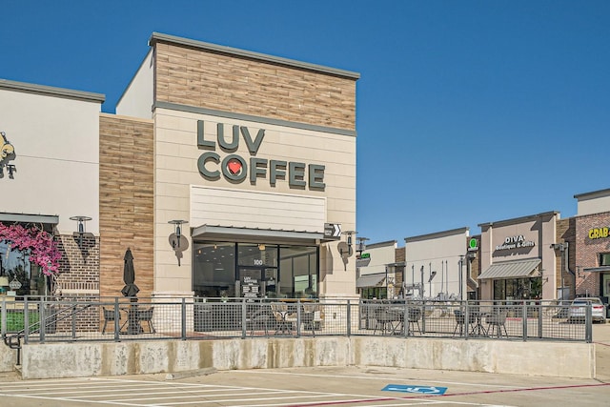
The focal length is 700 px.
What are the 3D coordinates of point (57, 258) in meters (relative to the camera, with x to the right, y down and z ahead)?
(-7.40, 1.65, 21.00)

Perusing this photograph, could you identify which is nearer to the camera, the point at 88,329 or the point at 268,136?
the point at 88,329

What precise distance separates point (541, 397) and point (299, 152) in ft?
44.7

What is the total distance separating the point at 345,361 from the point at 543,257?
30.4 m

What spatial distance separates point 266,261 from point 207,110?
5.68 metres

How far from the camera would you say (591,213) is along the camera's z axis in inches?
1646

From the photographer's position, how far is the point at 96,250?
2159 centimetres

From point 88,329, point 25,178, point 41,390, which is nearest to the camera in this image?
point 41,390

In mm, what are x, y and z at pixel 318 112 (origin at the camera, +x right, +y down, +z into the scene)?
(506, -3315, 25703)

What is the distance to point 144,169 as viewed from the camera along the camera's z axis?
2264cm

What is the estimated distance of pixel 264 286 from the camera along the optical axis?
80.9 feet

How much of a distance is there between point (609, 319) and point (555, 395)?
27.0 metres

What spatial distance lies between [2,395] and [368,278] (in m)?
54.6

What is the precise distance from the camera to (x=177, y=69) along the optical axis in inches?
917

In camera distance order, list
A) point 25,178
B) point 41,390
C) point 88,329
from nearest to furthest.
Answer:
point 41,390
point 88,329
point 25,178

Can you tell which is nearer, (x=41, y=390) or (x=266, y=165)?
(x=41, y=390)

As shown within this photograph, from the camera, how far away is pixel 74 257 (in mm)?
21312

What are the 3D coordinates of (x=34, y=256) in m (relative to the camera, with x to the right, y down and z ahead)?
(-7.97, 1.58, 20.72)

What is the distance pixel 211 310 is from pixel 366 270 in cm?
5208

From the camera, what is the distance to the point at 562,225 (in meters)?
44.7

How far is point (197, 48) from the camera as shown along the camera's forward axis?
23.6 m

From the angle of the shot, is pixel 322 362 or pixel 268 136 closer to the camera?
pixel 322 362

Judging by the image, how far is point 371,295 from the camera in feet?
217
